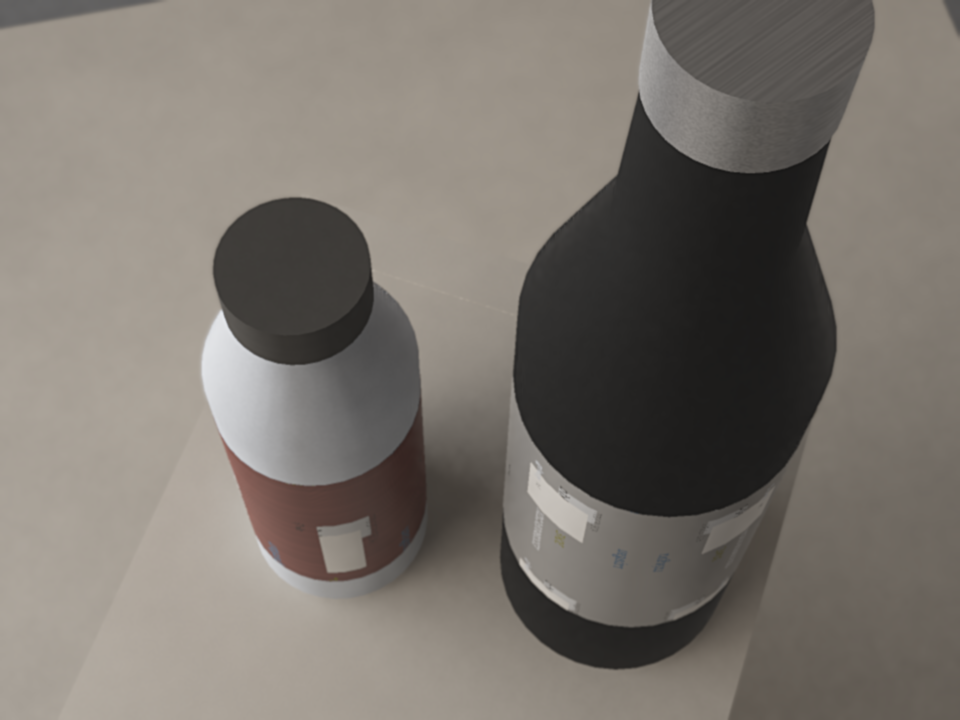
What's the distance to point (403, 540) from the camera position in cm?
39.7 centimetres.
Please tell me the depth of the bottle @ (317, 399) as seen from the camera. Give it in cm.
31.5 centimetres.
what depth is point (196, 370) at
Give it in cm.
87.6 centimetres.
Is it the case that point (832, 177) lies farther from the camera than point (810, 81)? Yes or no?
Yes.
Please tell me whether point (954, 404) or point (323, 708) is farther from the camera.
Point (954, 404).
